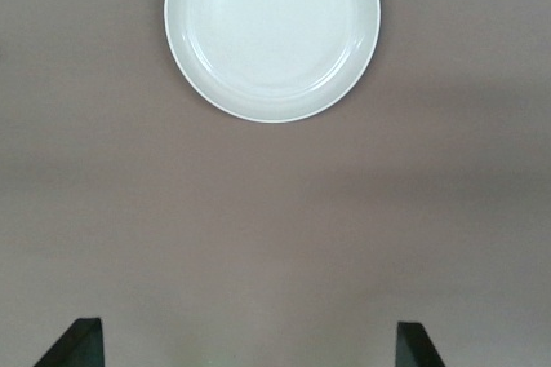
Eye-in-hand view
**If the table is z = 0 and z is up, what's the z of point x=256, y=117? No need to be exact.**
2 centimeters.

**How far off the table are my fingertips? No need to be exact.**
36 centimeters.

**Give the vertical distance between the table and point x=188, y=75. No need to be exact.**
2 centimeters.

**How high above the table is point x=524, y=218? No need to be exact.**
0 centimeters.

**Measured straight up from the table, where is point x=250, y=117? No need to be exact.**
2 centimeters.

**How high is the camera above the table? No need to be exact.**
49 centimeters.

